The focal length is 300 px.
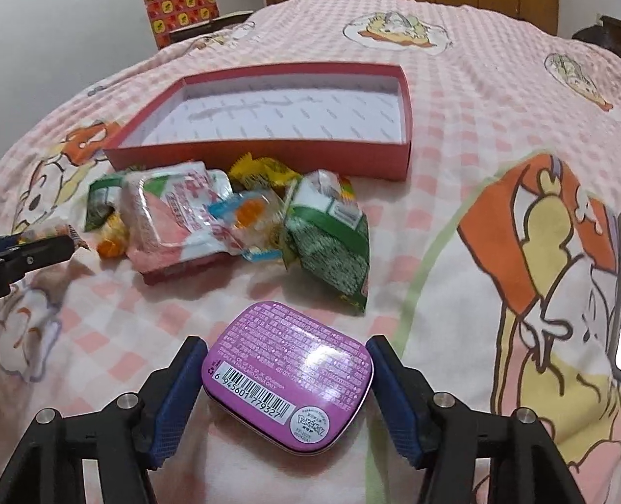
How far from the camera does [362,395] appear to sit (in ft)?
0.302

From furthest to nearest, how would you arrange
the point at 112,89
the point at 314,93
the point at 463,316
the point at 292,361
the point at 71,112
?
1. the point at 112,89
2. the point at 71,112
3. the point at 314,93
4. the point at 463,316
5. the point at 292,361

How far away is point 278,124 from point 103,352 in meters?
0.237

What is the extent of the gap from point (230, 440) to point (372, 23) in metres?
0.881

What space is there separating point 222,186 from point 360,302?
0.383 feet

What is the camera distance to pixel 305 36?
54.5 centimetres

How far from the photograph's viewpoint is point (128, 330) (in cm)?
14.1

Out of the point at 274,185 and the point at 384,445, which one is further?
the point at 274,185

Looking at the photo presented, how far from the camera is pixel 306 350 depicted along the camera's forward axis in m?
0.101

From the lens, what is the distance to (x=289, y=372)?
0.095 meters

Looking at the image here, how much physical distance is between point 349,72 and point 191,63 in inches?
16.83

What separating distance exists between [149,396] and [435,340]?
12.5 centimetres

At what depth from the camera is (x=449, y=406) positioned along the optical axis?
0.226 ft

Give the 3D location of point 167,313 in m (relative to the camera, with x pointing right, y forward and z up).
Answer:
(-0.078, 0.150, -0.034)

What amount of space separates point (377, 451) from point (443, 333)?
2.57 inches

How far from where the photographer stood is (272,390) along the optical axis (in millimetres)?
92

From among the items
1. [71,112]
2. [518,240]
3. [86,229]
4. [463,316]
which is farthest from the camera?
[71,112]

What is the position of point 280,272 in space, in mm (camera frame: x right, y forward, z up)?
(-17, 170, -12)

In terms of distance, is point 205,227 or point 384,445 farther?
point 205,227

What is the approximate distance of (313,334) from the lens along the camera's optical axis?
0.344 feet

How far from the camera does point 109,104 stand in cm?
38.9

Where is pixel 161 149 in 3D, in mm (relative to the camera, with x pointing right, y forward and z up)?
(-123, 220, 87)

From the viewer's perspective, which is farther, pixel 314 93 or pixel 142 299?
pixel 314 93
